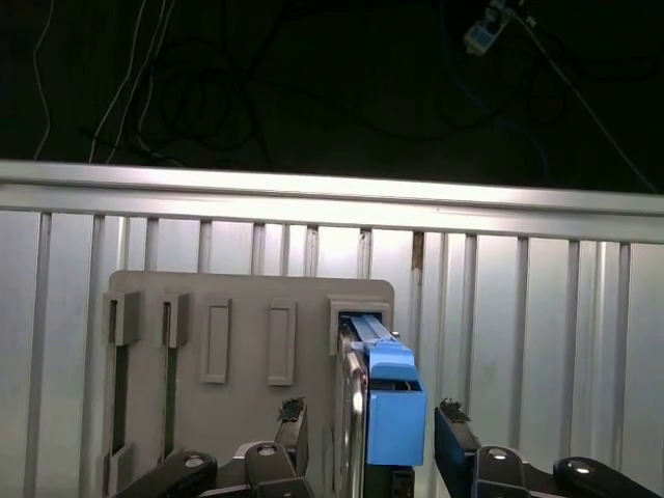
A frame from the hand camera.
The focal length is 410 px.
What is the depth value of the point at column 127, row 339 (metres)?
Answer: 0.276 m
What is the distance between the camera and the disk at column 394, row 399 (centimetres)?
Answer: 14.7 cm
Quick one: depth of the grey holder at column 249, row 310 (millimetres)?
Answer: 295 mm
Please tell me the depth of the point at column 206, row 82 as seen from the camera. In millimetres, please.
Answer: 1134 mm
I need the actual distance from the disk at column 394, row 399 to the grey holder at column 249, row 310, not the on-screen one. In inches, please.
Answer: 6.7 in
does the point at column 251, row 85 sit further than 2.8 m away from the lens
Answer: No
